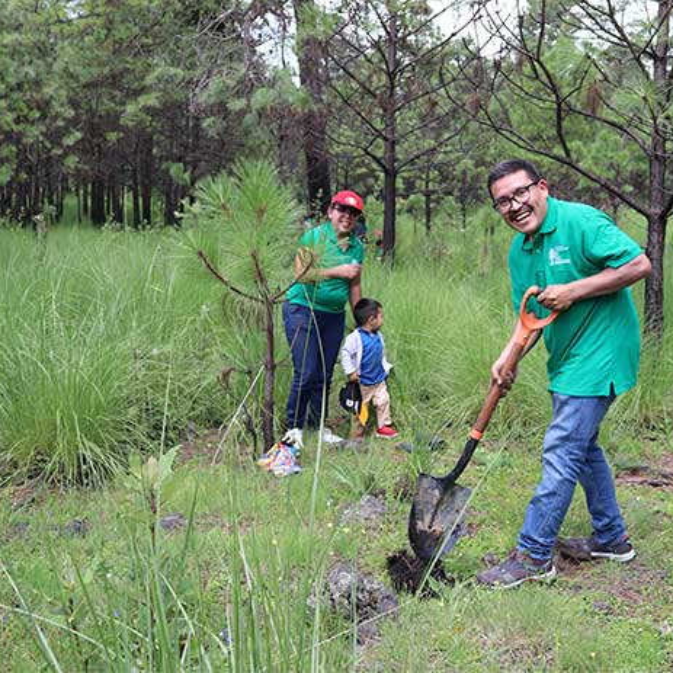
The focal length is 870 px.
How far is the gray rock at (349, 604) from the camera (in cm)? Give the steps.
Edge pixels: (312, 587), (377, 635)
Physical span ≈ 26.0 cm
Span in the image = sqrt((377 - 312)^2 + (635 - 587)^2) = 81 px
Depth = focal length * physical span / span in the image = 870 * 26.0 / 81 = 279.3 cm
